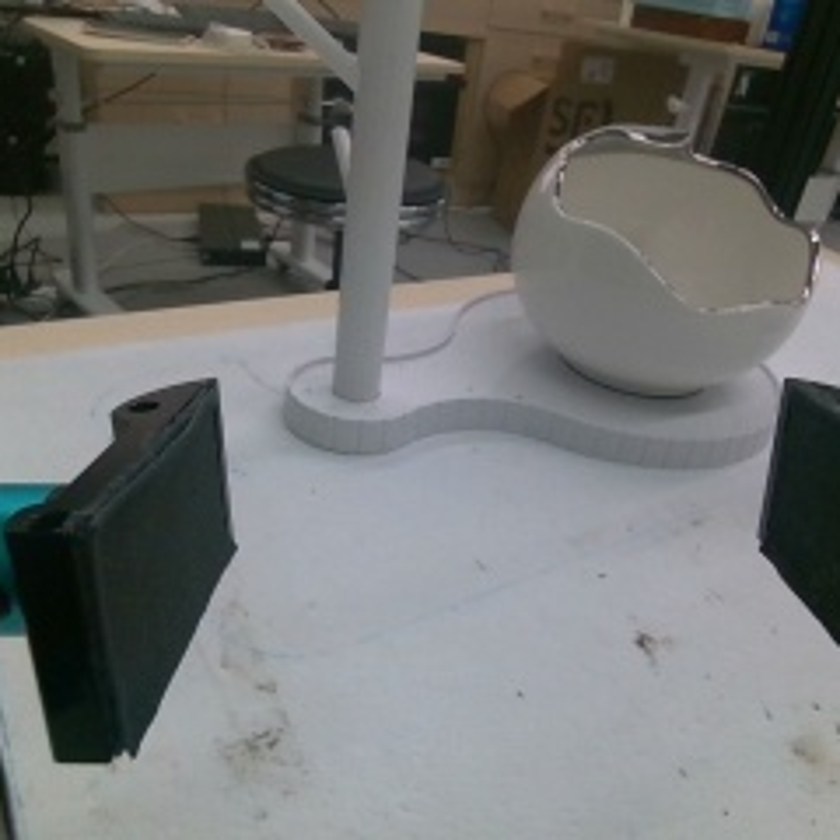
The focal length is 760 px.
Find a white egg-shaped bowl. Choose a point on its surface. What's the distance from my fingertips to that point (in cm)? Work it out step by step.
Where the fingertips would meet: at (495, 470), depth ≈ 11.4 cm
White egg-shaped bowl: at (663, 309), depth ≈ 30.3 cm
Ahead = object depth - fingertip depth = 30.3 - 11.4 = 18.9 cm
Right of the fingertips ≈ 8.3 cm
Down from the fingertips ≈ -5.2 cm
Straight-line distance = √(ahead² + right² + down²) = √(18.9² + 8.3² + (-5.2)²) = 21.3 cm
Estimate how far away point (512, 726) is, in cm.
20.4
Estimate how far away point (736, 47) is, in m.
2.03
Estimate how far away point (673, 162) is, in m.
0.38
